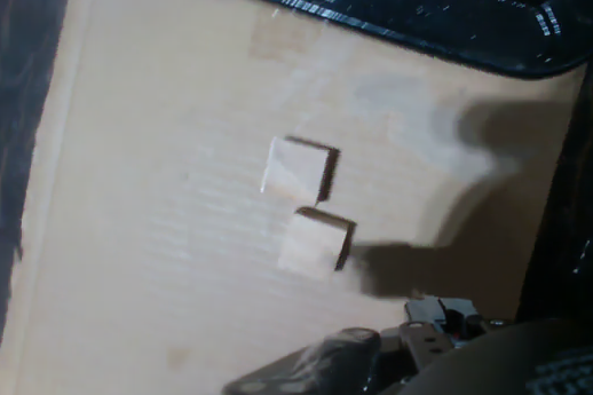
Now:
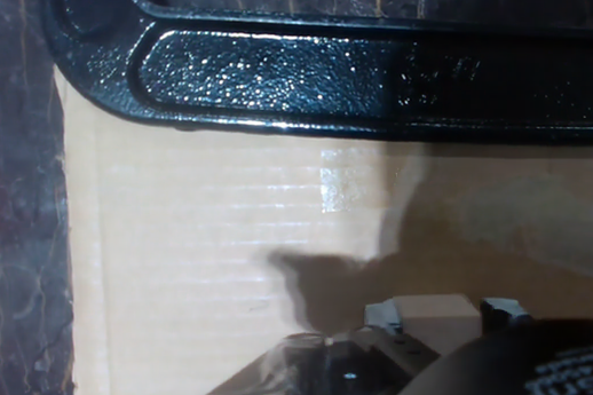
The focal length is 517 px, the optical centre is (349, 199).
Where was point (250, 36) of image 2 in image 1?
out of view
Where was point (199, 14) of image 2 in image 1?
out of view
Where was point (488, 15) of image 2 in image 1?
out of view
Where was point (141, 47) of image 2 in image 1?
out of view
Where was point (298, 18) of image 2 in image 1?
out of view
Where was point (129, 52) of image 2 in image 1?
out of view
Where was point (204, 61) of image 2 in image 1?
out of view
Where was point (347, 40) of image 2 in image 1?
out of view
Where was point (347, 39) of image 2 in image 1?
out of view
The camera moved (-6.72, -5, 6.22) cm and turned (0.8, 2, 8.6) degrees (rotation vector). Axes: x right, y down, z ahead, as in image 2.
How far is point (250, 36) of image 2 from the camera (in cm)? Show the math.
Match in image 1: out of view, so can't triangulate
Estimated depth ≈ 20.3 cm
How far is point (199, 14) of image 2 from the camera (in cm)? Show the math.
Match in image 1: out of view, so can't triangulate
Estimated depth ≈ 19.8 cm
